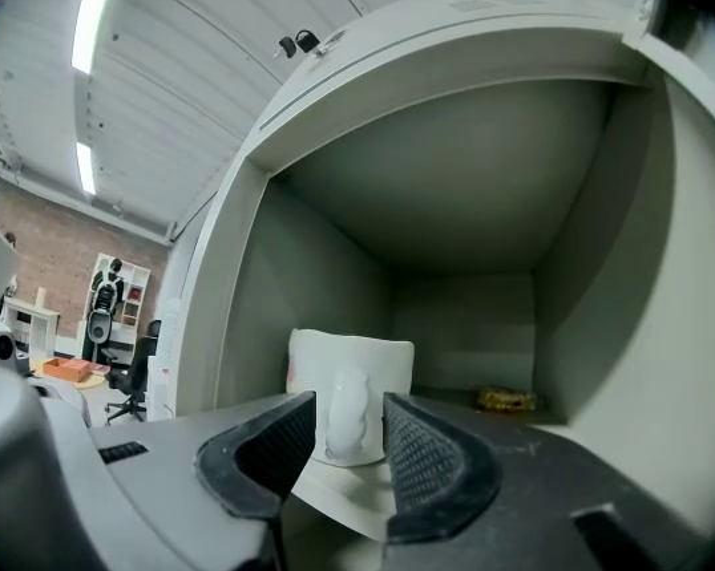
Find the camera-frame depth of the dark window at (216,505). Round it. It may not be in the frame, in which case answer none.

none

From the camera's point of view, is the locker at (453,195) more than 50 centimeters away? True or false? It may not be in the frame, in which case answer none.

false

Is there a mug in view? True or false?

true

